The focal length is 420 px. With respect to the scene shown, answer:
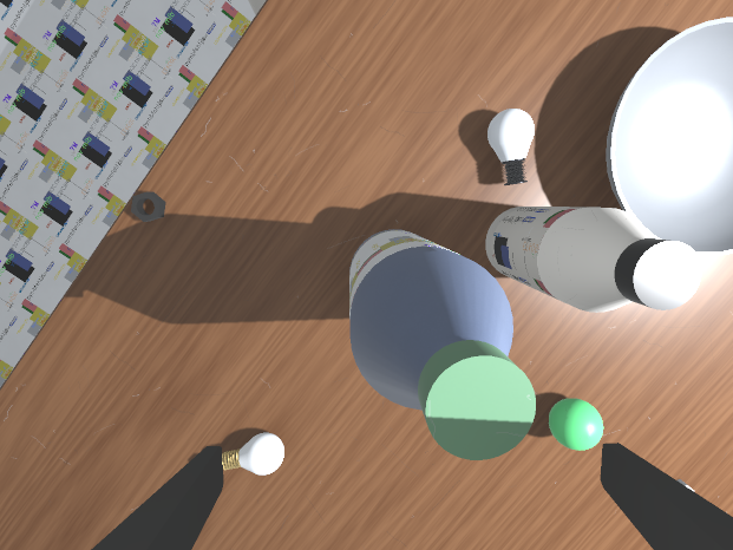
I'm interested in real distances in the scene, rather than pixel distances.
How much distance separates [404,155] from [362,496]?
0.285m

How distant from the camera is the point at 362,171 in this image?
0.318 metres

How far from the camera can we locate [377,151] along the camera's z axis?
0.316m

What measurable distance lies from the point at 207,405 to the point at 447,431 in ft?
0.926

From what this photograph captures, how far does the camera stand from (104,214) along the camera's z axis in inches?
41.05

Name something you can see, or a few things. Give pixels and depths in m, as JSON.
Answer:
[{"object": "bowl", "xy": [687, 139], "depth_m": 0.319}, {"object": "bottle", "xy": [427, 319], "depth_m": 0.143}, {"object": "nut", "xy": [139, 208], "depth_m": 0.310}, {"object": "ball", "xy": [575, 424], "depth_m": 0.321}, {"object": "bulb", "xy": [511, 142], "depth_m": 0.290}]

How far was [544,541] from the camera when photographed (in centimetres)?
37.8

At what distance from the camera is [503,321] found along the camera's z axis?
0.159 m

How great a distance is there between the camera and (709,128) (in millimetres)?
319

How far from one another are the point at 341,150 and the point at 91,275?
212 mm

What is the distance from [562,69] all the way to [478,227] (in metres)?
0.130

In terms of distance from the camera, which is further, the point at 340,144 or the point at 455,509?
the point at 455,509

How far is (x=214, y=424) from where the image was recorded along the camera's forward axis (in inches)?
13.65

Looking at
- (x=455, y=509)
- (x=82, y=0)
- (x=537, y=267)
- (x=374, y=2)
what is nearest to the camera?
(x=537, y=267)

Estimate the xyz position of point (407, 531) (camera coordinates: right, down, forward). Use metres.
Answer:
(0.036, 0.224, 0.371)

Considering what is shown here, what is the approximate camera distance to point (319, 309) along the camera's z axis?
33.4cm

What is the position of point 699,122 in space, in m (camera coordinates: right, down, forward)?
(0.252, -0.116, 0.318)

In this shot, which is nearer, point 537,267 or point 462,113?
point 537,267
